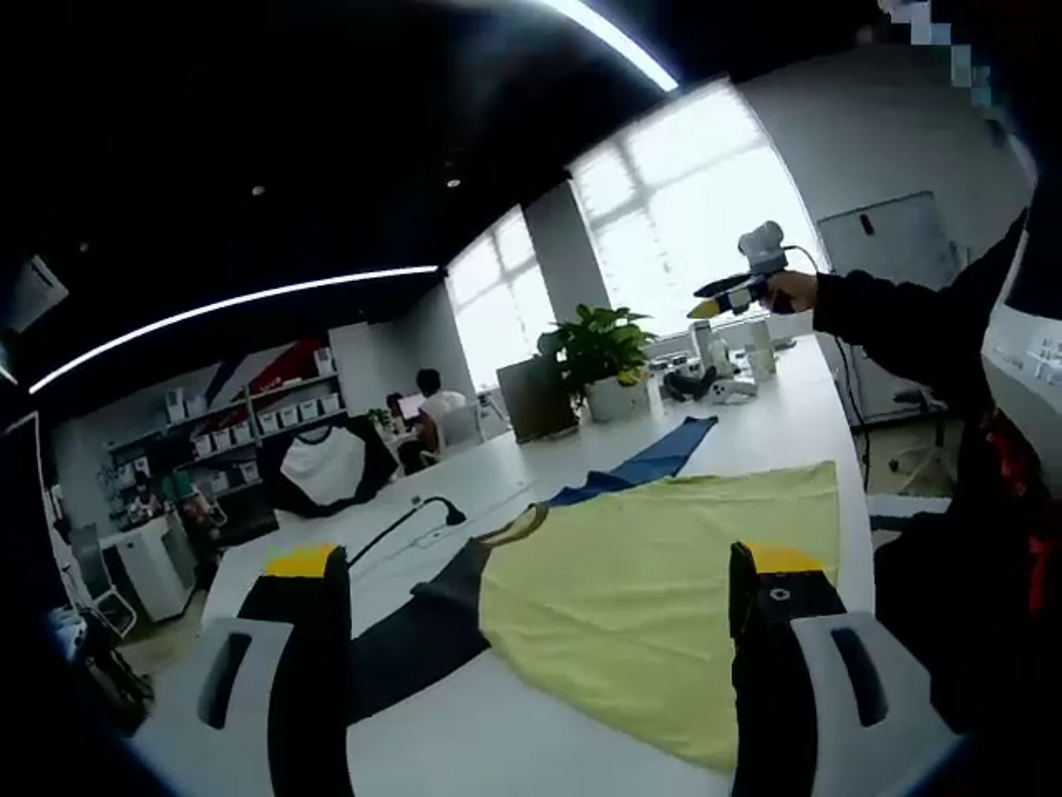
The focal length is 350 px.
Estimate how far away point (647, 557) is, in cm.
31.5
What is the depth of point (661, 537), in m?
0.343
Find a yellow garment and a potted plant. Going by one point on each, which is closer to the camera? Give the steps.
Yellow garment: pixel (603, 606), depth ≈ 26.0 cm
Potted plant: pixel (599, 356), depth ≈ 104.8 cm
Depths: 26.0 < 104.8
Answer: yellow garment
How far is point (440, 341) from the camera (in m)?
4.932
